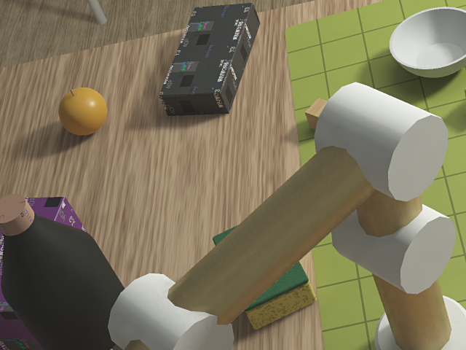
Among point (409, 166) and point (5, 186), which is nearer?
point (409, 166)

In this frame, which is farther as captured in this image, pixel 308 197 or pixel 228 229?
pixel 228 229

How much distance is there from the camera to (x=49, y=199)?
1186 mm

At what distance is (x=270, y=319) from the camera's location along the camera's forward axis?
107.0cm

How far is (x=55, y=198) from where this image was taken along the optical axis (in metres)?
1.184

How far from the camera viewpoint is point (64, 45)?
3153mm

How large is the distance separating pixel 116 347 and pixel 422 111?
13.23 inches

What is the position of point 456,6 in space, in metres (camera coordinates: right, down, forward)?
(0.275, -0.208, 1.315)

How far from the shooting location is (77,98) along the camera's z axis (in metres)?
1.329

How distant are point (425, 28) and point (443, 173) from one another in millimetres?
220

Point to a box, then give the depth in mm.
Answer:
(210, 60), 1330 mm

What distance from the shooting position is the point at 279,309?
3.492ft

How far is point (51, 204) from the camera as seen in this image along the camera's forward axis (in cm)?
118.0

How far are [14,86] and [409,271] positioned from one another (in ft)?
2.641

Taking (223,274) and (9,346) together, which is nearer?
(223,274)

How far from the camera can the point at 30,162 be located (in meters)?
1.360

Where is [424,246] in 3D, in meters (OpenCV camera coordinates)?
(0.151, 0.056, 0.842)

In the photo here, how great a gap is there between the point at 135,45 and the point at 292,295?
0.538 meters
